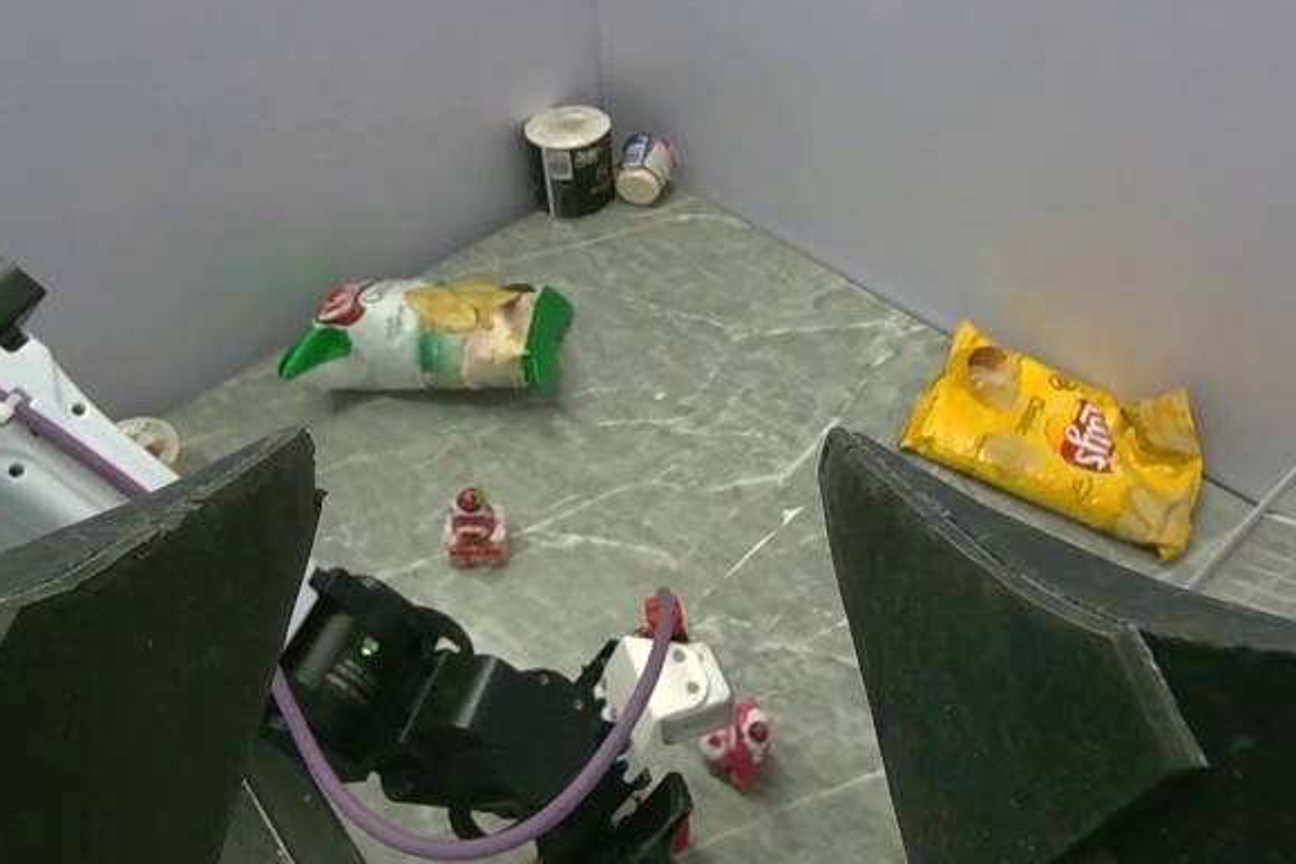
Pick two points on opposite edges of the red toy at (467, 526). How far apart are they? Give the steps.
True size ≈ 4.7 cm
Edges: (445, 526), (503, 526)
Apparent size = 503 - 445 = 58 px
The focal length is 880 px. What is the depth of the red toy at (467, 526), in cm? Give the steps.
Distance = focal length · true size / apparent size = 880 · 4.7 / 58 = 71.3 cm
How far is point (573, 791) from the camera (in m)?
0.38
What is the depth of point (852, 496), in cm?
13.0
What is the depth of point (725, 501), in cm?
77.1
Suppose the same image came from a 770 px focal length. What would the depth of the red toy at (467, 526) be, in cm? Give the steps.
Distance = focal length · true size / apparent size = 770 · 4.7 / 58 = 62.4 cm
